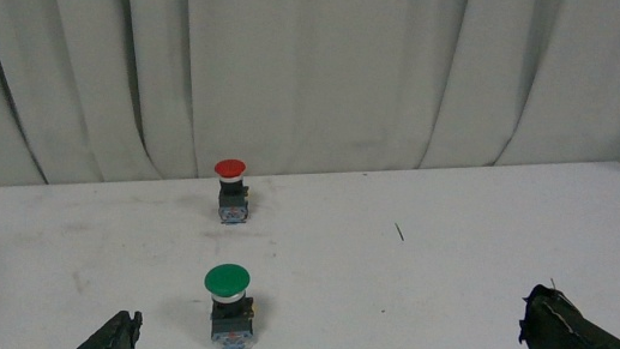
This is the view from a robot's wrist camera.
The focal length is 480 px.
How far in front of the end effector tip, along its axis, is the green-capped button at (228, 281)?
approx. 24.0 centimeters
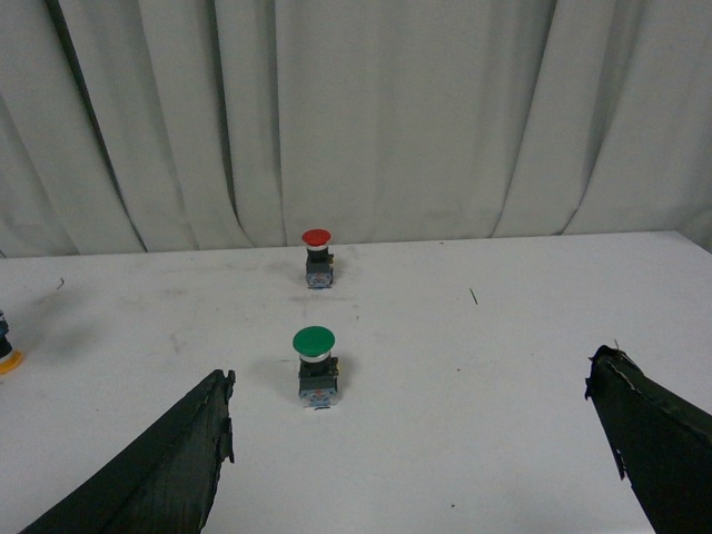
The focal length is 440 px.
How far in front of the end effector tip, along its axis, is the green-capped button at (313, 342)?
approx. 24.0 centimeters
